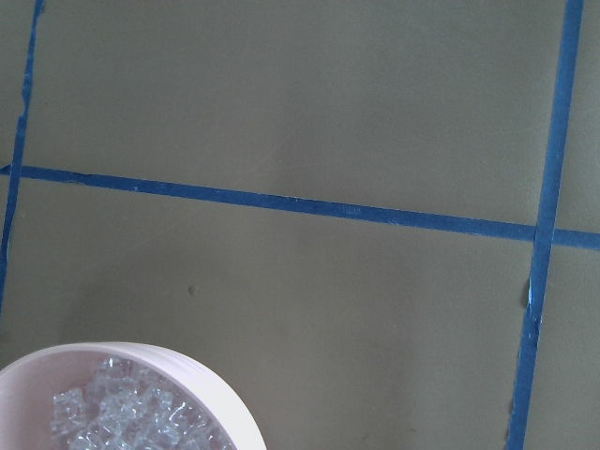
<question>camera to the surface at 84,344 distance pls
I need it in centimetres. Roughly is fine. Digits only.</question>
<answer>23</answer>
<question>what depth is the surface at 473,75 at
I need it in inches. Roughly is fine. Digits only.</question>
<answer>11</answer>
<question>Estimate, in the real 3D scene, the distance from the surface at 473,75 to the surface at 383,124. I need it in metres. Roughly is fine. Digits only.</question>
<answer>0.07</answer>
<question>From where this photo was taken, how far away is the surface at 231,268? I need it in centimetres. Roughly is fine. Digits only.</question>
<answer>32</answer>
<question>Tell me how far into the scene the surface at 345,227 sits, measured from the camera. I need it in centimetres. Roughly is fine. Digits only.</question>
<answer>30</answer>
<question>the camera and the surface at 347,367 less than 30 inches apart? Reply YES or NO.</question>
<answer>YES</answer>
